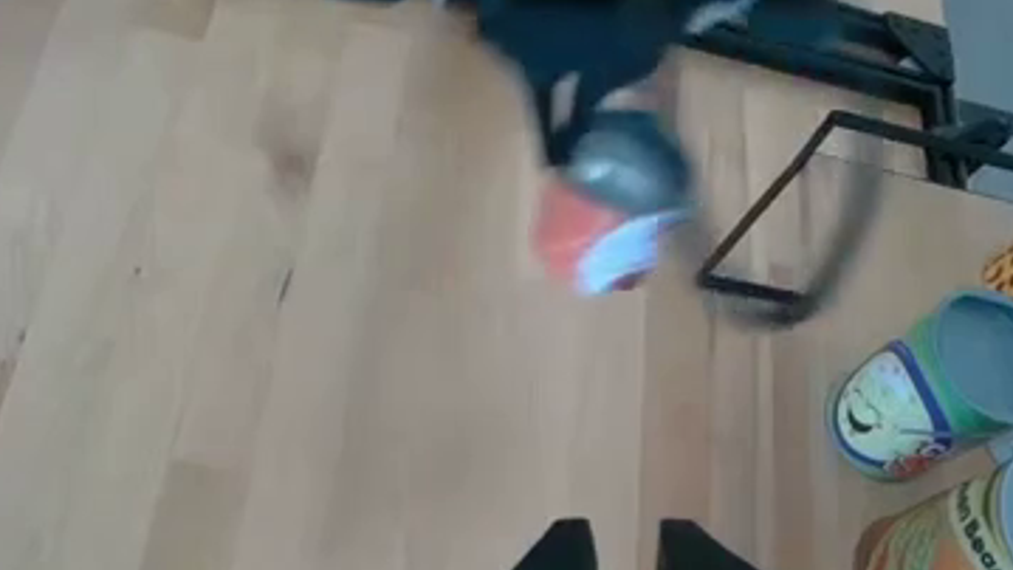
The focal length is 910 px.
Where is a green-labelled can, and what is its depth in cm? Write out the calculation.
Pixel: (957, 385)
Edges: (914, 325), (968, 446)
Apparent span = sqrt((968 - 914)^2 + (446 - 325)^2) = 133 px
Real span ≈ 5.8 cm
Distance = focal length * real span / apparent span = 910 * 5.8 / 133 = 39.7 cm
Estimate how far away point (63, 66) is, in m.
0.602
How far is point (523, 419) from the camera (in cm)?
58.2
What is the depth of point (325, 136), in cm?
62.8
